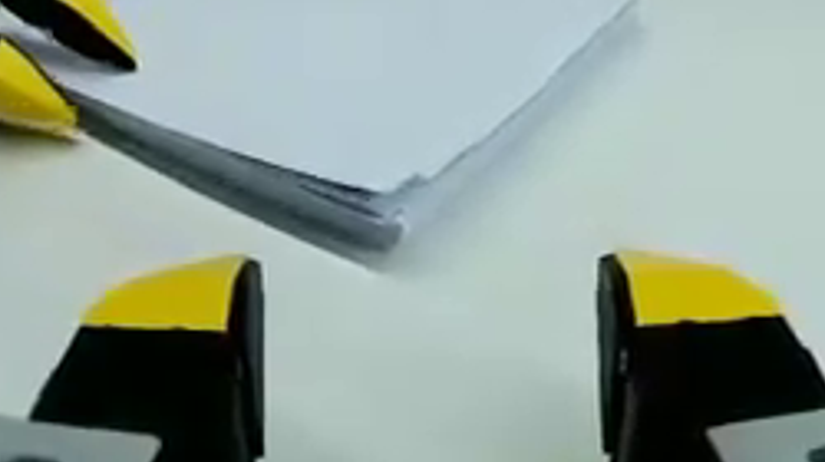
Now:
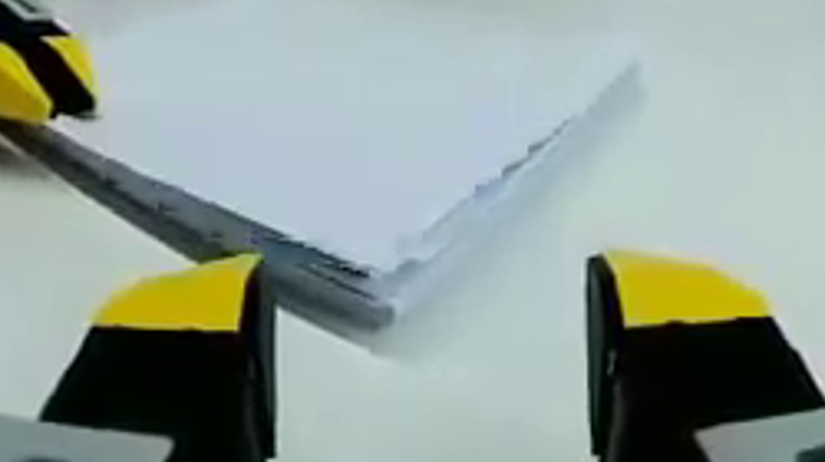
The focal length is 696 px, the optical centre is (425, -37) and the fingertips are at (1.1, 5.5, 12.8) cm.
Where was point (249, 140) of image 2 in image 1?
[258, 82]
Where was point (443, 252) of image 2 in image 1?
[448, 170]
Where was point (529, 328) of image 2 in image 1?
[531, 257]
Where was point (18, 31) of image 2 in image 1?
out of view
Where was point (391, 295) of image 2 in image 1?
[396, 213]
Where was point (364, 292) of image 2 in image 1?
[368, 209]
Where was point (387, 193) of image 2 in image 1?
[391, 123]
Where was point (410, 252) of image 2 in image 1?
[415, 173]
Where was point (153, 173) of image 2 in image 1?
[164, 122]
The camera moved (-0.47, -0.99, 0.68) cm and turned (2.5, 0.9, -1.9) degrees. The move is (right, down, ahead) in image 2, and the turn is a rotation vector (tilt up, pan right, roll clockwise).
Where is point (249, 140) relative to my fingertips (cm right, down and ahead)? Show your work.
Same point in image 1: (258, 82)
Lens distortion: too large to triangulate
Depth ≈ 26.0 cm
Right of the camera ≈ -6.9 cm
Down from the camera ≈ 6.9 cm
Offset = (right, down, depth) - fingertips = (-6.9, 6.9, 26.0) - (1.1, 5.5, 12.8) = (-8.0, 1.4, 13.2) cm
Is that point where the fingertips would close? no
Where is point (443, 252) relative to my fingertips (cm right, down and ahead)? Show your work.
Same point in image 1: (448, 170)
Lens distortion: too large to triangulate
Depth ≈ 19.5 cm
Right of the camera ≈ 0.5 cm
Down from the camera ≈ 8.6 cm
Offset = (right, down, depth) - fingertips = (0.5, 8.6, 19.5) - (1.1, 5.5, 12.8) = (-0.6, 3.1, 6.7) cm
Is that point where the fingertips would close? no
